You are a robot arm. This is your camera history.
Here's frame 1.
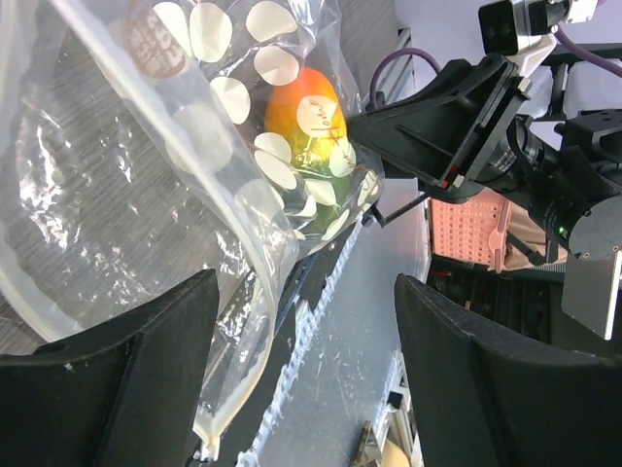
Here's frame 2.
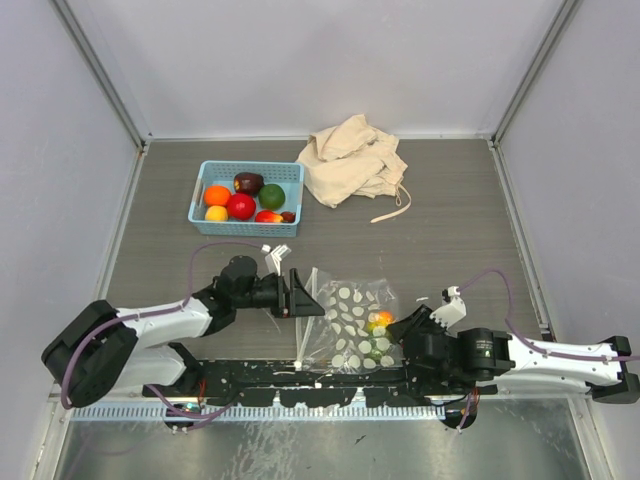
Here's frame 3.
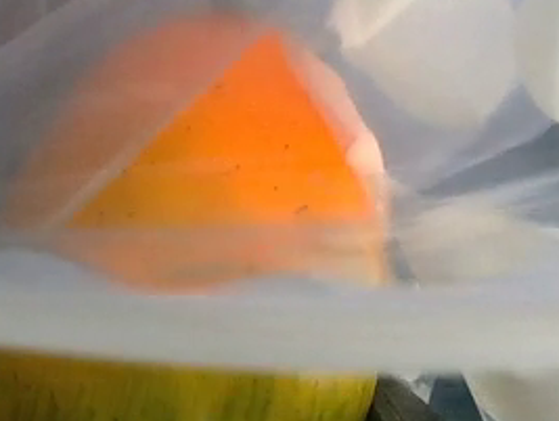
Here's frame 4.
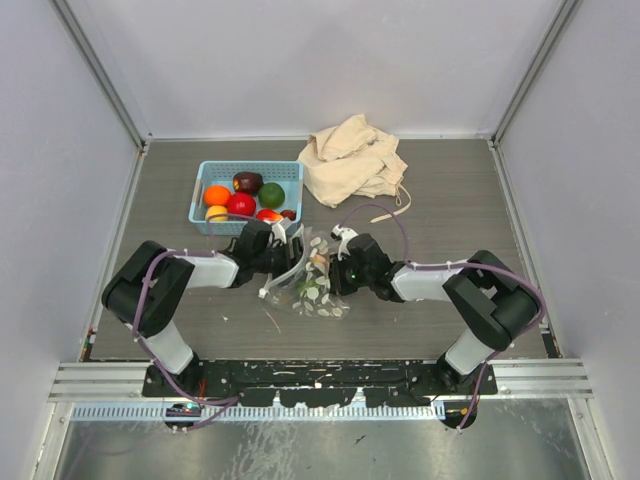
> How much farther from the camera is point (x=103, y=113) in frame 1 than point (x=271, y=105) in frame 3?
59mm.
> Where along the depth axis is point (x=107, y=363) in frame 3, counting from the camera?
99mm.
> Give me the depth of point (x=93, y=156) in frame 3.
109mm.
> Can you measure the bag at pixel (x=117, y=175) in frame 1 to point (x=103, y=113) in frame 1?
28mm.
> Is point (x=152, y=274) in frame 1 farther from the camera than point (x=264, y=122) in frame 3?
Yes.
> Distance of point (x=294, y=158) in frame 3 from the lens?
110mm.
